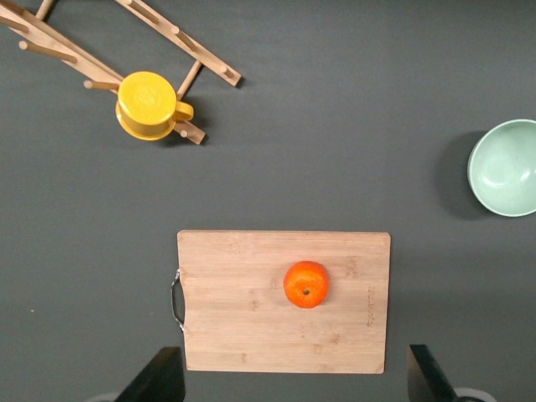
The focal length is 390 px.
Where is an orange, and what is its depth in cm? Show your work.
Pixel: (306, 284)
Edges: (283, 284), (329, 284)
Size in pixels = 329 - 283 = 46 px
Actual size ~ 6.6 cm
Distance from the camera = focal length * actual size / size in pixels = 390 * 6.6 / 46 = 56.0 cm
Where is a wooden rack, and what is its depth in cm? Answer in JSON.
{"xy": [90, 65], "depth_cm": 51.0}
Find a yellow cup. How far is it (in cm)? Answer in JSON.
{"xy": [149, 103], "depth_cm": 47.0}
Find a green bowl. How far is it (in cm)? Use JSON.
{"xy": [518, 167], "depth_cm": 57.5}
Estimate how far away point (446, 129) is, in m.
0.58
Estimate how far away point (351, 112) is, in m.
0.57
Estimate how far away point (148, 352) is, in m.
0.65
